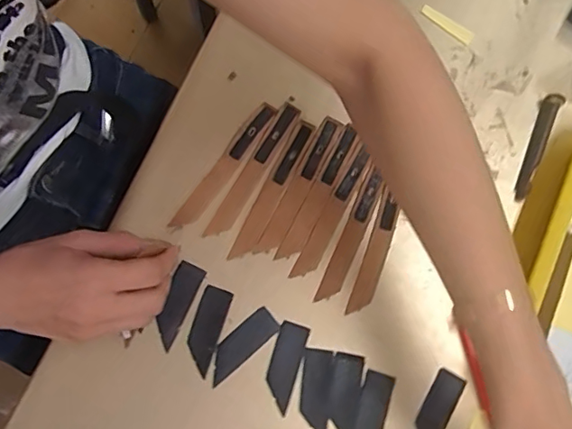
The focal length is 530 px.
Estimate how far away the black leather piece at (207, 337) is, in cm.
40.6
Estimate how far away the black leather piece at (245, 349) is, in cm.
40.5
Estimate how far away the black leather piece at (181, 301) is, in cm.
41.2
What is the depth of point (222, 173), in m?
0.43
